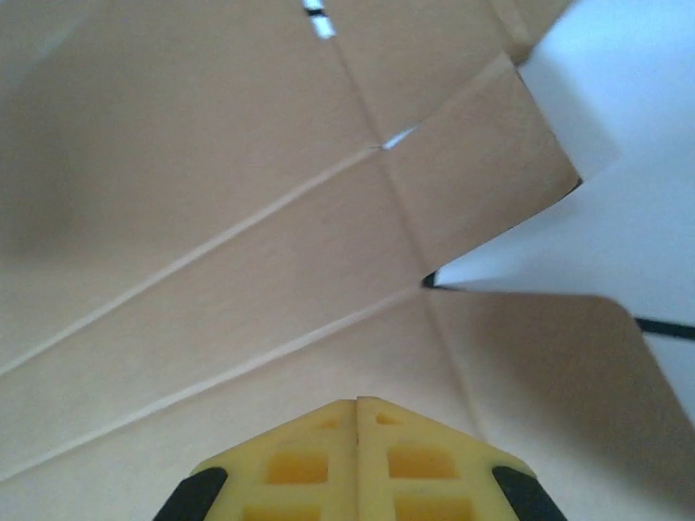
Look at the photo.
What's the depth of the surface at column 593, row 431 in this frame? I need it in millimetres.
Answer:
112 millimetres
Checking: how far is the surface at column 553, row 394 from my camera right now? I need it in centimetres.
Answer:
11.7 centimetres
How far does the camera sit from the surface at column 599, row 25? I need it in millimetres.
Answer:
123 millimetres
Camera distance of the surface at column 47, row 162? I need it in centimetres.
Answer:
23.3 centimetres
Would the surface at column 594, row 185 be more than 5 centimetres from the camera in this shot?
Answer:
yep
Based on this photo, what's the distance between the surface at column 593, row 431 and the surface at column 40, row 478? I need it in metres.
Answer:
0.239 metres
